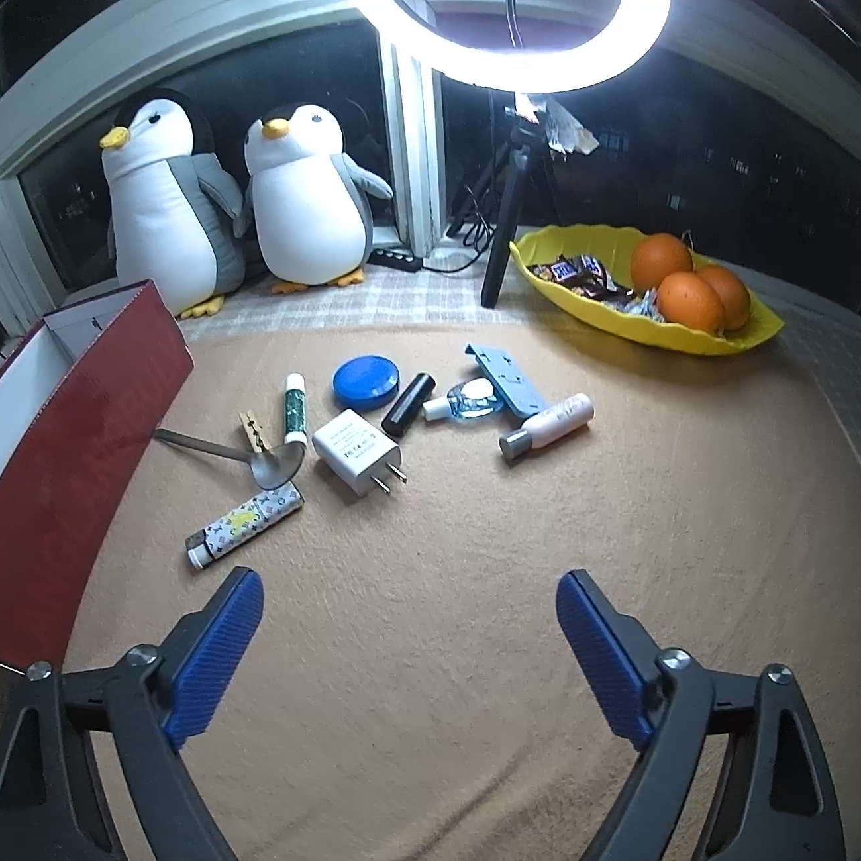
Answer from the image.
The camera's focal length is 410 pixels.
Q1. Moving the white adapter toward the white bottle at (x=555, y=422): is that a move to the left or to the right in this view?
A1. right

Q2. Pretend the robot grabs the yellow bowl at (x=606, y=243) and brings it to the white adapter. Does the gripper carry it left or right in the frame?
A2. left

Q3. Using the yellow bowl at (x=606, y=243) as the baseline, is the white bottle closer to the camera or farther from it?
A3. closer

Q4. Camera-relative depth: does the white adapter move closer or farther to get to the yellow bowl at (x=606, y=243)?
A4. farther

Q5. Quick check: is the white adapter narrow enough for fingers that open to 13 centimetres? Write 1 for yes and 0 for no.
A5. 1

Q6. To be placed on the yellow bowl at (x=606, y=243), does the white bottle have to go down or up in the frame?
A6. up

